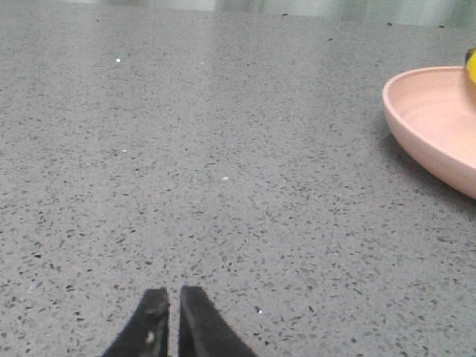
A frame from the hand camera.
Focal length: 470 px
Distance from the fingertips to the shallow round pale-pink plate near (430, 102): 31.4 cm.
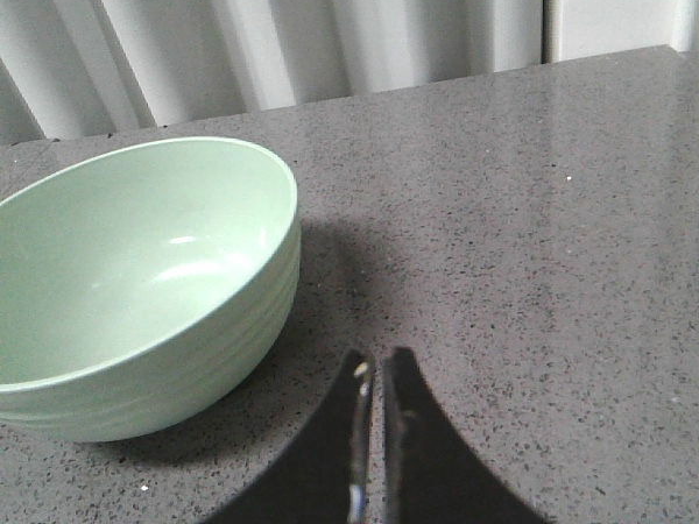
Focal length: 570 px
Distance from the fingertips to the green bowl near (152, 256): 30.8 cm.
